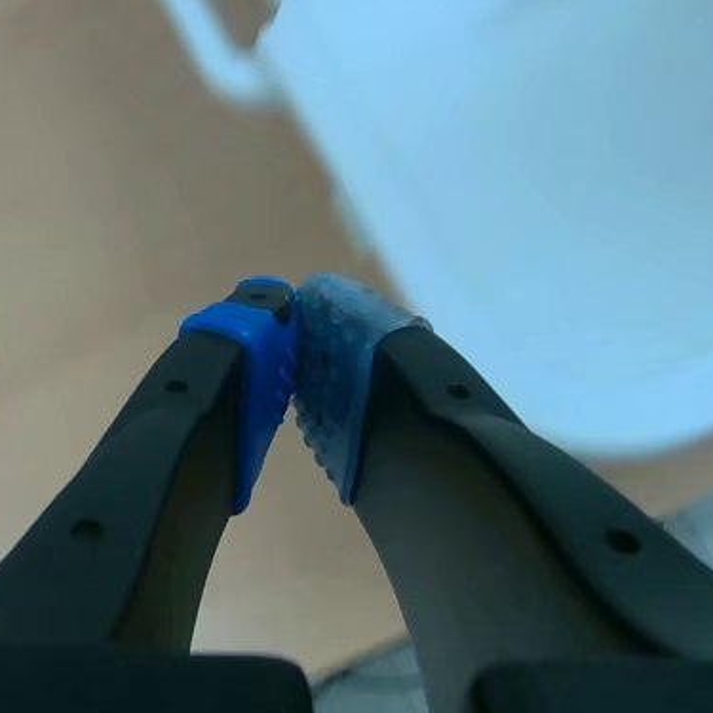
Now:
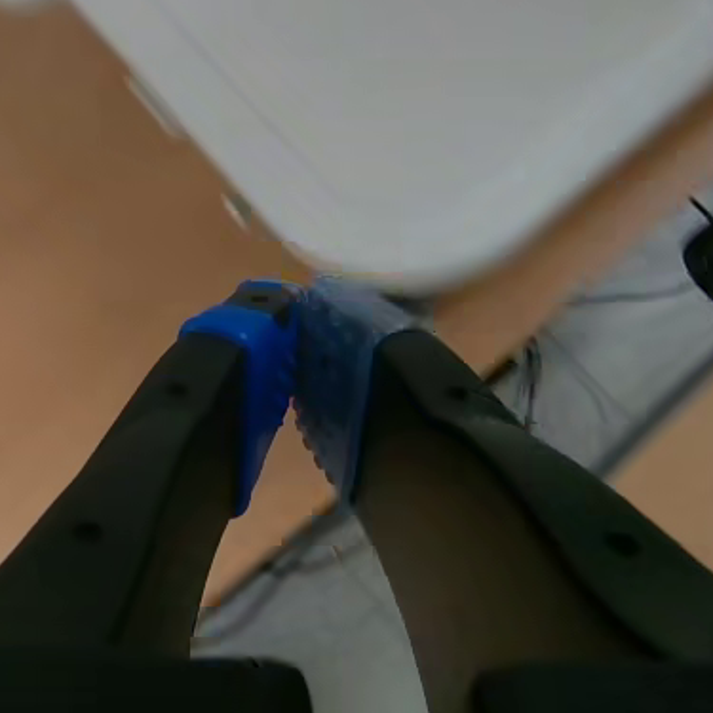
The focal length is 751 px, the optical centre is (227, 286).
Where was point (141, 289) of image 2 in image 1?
hidden
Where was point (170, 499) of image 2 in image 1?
on the gripper
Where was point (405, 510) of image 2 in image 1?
on the gripper
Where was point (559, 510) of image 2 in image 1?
on the gripper
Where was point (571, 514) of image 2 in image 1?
on the gripper
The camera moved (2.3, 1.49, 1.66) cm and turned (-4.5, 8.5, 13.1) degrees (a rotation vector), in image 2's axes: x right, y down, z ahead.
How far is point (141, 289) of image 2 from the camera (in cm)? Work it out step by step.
In image 1: hidden, so can't triangulate
Depth ≈ 49.4 cm
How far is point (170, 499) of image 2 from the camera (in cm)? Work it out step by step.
In image 1: it moves with the camera, so can't triangulate
Depth ≈ 7.7 cm
